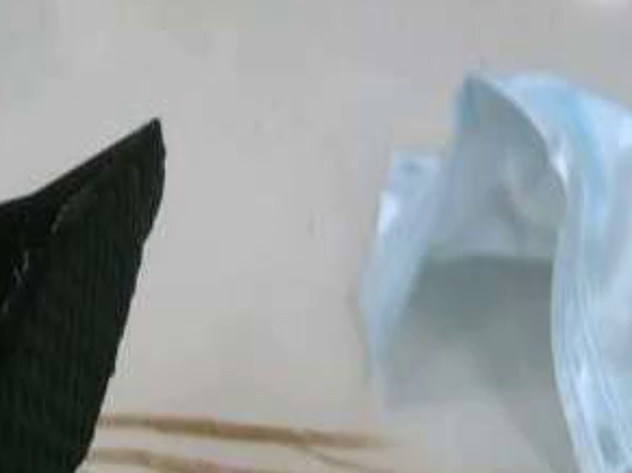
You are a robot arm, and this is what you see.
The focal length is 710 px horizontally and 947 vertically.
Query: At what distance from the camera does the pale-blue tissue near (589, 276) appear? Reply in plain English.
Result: From where the picture was taken, the pale-blue tissue near (589, 276) is about 18.7 cm away.
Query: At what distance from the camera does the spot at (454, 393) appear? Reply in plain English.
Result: From where the picture was taken, the spot at (454, 393) is about 20.9 cm away.
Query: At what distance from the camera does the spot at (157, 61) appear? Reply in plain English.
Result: From where the picture was taken, the spot at (157, 61) is about 35.0 cm away.
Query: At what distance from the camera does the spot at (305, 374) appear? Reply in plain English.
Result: From where the picture was taken, the spot at (305, 374) is about 22.2 cm away.
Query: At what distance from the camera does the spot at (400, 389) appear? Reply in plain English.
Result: From where the picture was taken, the spot at (400, 389) is about 21.3 cm away.
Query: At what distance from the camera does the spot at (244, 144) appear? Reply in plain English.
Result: From where the picture was taken, the spot at (244, 144) is about 29.9 cm away.
